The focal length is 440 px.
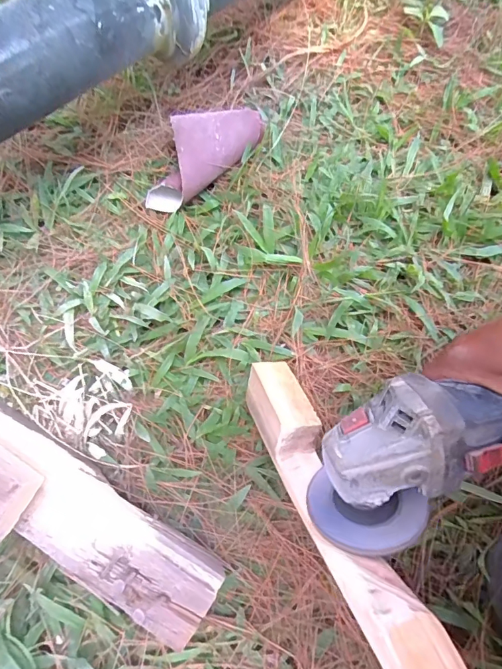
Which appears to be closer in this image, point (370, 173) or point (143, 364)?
point (143, 364)

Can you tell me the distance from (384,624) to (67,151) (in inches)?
22.91

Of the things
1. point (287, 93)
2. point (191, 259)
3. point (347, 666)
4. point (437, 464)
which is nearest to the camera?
point (437, 464)

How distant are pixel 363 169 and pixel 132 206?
295 mm

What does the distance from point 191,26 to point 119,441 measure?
42.3 centimetres

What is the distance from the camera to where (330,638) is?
35.8 cm

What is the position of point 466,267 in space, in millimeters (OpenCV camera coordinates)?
(251, -78, 511)

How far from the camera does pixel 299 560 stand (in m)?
0.38

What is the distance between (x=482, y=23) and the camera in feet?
2.31

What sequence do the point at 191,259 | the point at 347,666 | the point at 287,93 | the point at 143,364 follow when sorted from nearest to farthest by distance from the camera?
1. the point at 347,666
2. the point at 143,364
3. the point at 191,259
4. the point at 287,93

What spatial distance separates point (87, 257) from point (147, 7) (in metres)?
0.26

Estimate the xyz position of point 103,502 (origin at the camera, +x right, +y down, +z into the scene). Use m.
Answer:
(-0.118, 0.135, 0.352)

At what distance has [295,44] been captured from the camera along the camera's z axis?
2.080 ft

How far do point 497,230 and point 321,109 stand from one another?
27.9 centimetres

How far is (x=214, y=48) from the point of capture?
63.3 centimetres

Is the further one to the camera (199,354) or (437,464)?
(199,354)

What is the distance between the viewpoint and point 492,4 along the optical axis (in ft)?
2.35

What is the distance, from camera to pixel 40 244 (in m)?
0.50

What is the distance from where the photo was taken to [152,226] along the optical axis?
51.5cm

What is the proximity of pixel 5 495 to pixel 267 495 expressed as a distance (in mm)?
210

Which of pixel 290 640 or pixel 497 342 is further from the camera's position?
pixel 290 640

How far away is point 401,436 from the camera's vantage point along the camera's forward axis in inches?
11.06

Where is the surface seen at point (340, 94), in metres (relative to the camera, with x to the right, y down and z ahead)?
(0.124, -0.330, 0.605)
